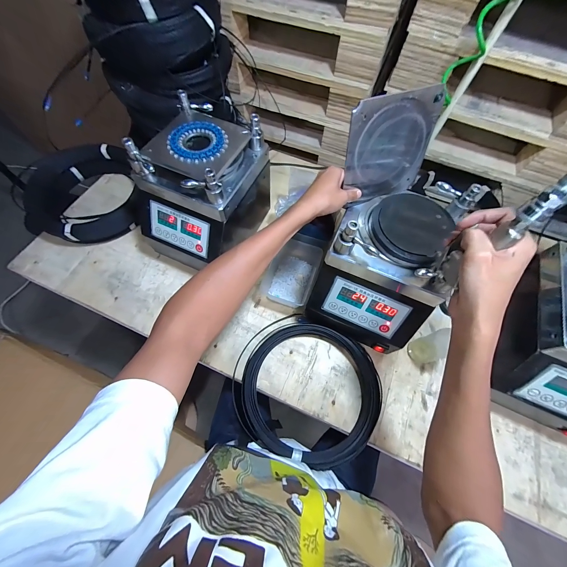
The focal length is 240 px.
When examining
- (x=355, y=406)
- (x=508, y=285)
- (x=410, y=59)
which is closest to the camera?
(x=508, y=285)

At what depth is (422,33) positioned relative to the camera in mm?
571

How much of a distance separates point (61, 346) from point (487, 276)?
177.8 centimetres

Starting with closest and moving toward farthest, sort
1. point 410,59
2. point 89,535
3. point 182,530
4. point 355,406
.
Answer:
point 89,535, point 182,530, point 355,406, point 410,59

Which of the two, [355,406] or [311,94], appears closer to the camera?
[355,406]

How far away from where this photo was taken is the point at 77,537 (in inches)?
5.70

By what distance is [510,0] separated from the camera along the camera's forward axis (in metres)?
0.45

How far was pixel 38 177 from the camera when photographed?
2.189 feet

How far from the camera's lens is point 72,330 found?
4.246ft

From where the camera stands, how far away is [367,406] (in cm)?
51.8

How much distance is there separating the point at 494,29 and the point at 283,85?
1.829 feet

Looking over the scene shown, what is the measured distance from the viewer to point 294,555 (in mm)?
199

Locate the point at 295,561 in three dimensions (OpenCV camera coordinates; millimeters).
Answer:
(10, 225, 195)

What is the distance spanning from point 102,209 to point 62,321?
2.918ft

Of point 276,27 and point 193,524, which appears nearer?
point 193,524

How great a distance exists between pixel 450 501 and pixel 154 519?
32.0 cm

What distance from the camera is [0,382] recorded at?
0.72 m

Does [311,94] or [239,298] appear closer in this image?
[239,298]

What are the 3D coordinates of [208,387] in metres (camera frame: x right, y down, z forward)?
(-0.400, 0.559, 1.291)

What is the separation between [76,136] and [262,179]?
942 mm

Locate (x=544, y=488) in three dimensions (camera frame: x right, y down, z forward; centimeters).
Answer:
(53.3, 41.7, 49.1)

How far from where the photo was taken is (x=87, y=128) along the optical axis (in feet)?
3.44

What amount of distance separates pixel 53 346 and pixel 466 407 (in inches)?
68.65
